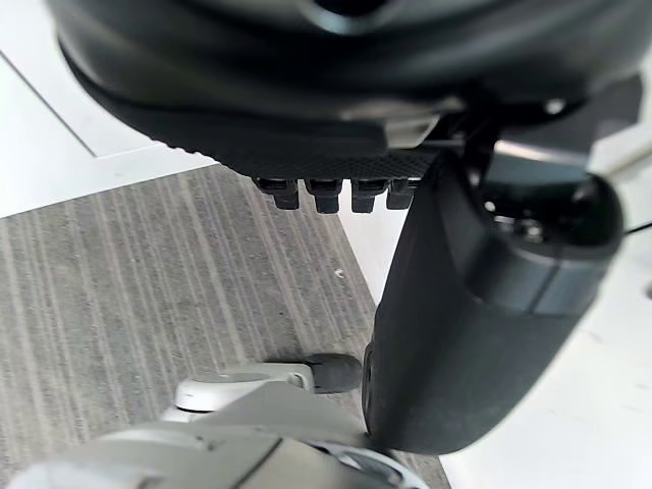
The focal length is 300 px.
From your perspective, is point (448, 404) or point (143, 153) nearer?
point (448, 404)

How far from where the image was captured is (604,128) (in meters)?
0.044

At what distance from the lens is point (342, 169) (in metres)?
0.071

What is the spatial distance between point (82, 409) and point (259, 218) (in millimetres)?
435

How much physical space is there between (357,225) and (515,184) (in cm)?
52.3

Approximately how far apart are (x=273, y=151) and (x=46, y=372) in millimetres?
671

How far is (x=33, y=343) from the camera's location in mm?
499

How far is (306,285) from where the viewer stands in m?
0.602

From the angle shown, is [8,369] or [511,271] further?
[8,369]

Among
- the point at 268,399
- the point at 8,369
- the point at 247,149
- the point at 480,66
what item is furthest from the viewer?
the point at 8,369

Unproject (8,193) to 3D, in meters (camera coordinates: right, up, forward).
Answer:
(-0.558, 0.114, 0.497)

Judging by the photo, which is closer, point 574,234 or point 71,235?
point 574,234

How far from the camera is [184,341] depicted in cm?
54.0

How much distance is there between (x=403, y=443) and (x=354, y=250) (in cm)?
55.7

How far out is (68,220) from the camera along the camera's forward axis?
1.828 ft

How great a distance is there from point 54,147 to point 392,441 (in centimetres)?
62.4

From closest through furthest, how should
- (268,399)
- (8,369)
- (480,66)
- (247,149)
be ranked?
(480,66) < (247,149) < (268,399) < (8,369)

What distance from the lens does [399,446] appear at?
7.9 centimetres

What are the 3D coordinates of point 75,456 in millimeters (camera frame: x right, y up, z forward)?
(-119, -88, 134)

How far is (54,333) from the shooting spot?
509mm

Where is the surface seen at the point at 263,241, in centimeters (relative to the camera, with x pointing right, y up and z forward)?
(-15.6, 3.8, 60.9)

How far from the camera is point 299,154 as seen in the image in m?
0.063

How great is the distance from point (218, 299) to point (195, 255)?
0.319 ft
